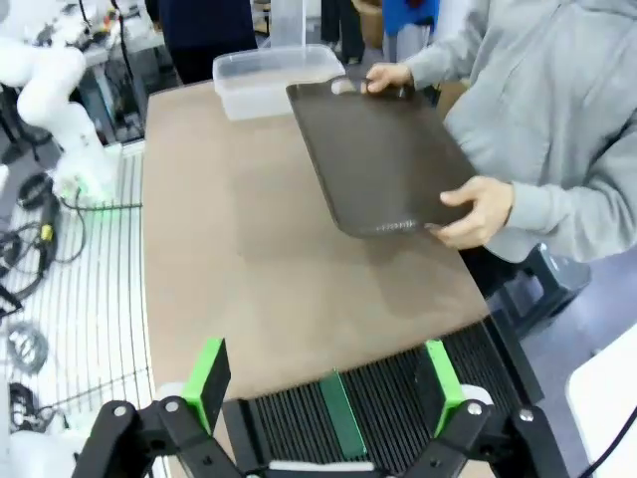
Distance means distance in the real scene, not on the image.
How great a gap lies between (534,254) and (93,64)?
2328 mm

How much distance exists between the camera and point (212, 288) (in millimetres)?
608

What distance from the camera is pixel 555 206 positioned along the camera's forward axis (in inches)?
17.32

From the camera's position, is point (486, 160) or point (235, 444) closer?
point (235, 444)

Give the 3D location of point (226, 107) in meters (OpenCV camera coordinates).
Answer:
(-0.220, -0.341, 0.798)

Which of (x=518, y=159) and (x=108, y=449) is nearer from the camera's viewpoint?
(x=108, y=449)

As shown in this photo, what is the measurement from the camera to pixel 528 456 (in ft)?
0.229

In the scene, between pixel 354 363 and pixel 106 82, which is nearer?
pixel 354 363

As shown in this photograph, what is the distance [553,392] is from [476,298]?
4.071 ft

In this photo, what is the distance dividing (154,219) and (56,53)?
533 mm

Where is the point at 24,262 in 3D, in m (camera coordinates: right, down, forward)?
(-0.817, 0.039, 0.753)

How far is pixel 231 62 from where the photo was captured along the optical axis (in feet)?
2.865

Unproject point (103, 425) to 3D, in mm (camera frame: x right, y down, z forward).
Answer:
(-60, 50, 78)

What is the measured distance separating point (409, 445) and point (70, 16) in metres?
2.973

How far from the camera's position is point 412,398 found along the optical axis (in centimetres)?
50.1

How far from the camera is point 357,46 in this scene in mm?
2590

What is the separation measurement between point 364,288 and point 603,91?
0.523 m

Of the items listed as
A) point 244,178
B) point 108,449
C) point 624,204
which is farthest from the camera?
point 244,178

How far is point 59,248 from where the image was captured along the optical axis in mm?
786

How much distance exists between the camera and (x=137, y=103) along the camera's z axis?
1736 millimetres

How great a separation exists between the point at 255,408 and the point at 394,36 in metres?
2.415

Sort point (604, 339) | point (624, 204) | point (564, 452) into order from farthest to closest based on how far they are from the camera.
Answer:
point (604, 339) > point (564, 452) > point (624, 204)

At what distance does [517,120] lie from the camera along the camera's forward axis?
524mm
